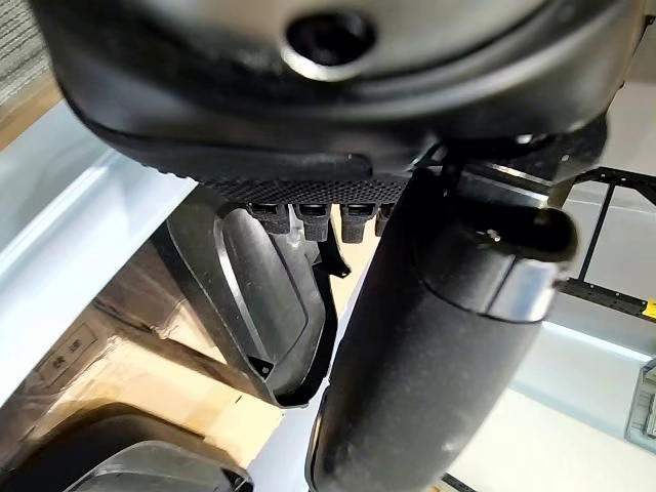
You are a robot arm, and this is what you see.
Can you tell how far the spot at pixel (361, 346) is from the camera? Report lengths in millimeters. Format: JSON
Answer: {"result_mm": 78}
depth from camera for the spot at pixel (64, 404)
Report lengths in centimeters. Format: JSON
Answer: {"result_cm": 19.1}
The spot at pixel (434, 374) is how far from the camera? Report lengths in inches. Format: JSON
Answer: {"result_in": 2.7}
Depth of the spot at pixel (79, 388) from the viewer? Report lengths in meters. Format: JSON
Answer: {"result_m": 0.195}
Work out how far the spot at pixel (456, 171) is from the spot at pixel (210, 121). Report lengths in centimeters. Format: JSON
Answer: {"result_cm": 4.5}
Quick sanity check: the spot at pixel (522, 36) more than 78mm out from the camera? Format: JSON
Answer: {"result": false}
